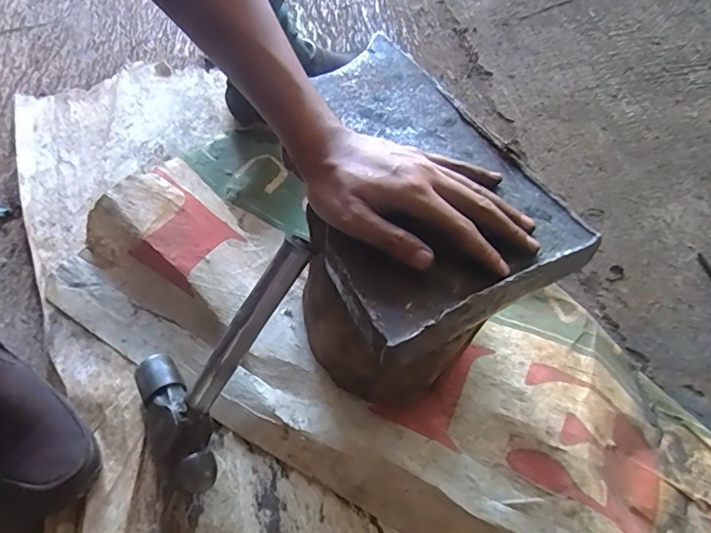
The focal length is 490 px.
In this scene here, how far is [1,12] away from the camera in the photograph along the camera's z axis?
78.7cm

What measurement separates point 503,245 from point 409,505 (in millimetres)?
274

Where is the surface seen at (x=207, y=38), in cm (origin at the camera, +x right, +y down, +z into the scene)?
(-10.7, -16.5, 34.6)

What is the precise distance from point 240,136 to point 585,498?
60.4cm

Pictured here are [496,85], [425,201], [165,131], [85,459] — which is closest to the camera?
[425,201]

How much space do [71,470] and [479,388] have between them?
398mm

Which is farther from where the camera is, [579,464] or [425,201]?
[579,464]

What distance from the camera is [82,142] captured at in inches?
26.40

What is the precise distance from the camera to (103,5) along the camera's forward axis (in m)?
0.831

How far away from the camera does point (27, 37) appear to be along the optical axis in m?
0.766

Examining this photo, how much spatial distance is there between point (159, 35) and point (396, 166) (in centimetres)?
67.5

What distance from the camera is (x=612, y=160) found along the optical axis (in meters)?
0.715

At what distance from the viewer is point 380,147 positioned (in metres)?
0.357

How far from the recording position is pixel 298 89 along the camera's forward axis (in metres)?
0.338

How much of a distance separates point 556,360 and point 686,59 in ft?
1.983

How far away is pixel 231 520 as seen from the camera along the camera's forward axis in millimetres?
451

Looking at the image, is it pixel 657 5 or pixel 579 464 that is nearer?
pixel 579 464

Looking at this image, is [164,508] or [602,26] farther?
[602,26]

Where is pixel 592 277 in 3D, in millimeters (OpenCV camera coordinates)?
(304, 14, 639)

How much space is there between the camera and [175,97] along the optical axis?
729 mm

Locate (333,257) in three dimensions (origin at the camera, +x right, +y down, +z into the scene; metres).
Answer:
(-0.016, -0.006, 0.349)

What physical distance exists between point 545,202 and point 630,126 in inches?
18.54

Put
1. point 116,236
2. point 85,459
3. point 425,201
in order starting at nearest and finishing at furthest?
point 425,201
point 85,459
point 116,236
